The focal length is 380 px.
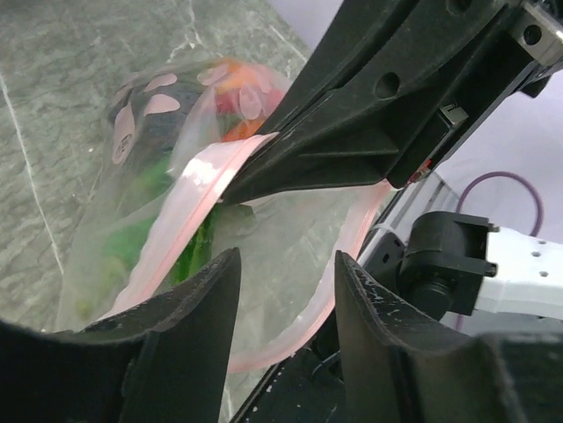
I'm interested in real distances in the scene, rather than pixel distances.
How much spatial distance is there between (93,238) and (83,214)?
2.9 centimetres

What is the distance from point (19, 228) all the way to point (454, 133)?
0.305 meters

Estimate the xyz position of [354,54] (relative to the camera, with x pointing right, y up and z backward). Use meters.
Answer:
(0.027, 0.057, -0.137)

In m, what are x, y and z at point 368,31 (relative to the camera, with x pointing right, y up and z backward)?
(0.031, 0.064, -0.134)

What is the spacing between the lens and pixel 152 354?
0.212ft

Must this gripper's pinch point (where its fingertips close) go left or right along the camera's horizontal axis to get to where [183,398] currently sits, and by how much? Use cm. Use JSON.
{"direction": "left", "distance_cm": 2.4}

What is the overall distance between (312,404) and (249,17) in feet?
1.678

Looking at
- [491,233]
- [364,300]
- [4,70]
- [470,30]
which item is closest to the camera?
[364,300]

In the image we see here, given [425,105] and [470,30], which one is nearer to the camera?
[470,30]

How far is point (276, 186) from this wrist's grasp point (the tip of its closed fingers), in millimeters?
35

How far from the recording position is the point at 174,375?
0.247 feet

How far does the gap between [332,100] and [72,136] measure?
0.953ft

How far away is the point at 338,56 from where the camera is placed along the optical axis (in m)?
0.141

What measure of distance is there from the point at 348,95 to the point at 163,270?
0.094 m

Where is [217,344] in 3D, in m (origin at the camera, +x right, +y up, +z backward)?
(-0.019, -0.039, -0.112)

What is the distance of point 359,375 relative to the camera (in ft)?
0.276

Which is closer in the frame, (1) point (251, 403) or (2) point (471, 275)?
(2) point (471, 275)

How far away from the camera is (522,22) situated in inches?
4.55

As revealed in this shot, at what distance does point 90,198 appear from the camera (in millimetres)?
329

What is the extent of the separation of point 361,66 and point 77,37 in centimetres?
36.7

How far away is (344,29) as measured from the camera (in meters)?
0.139

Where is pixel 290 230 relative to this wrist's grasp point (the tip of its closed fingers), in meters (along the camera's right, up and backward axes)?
(0.008, -0.002, -0.269)

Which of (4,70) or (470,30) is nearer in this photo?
(470,30)

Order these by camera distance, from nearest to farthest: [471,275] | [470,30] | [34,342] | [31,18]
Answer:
[34,342] → [470,30] → [471,275] → [31,18]

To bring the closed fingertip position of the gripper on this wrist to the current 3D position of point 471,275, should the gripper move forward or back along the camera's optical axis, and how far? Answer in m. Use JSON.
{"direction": "forward", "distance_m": 0.143}

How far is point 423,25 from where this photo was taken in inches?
4.71

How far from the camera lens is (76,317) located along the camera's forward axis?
0.285 m
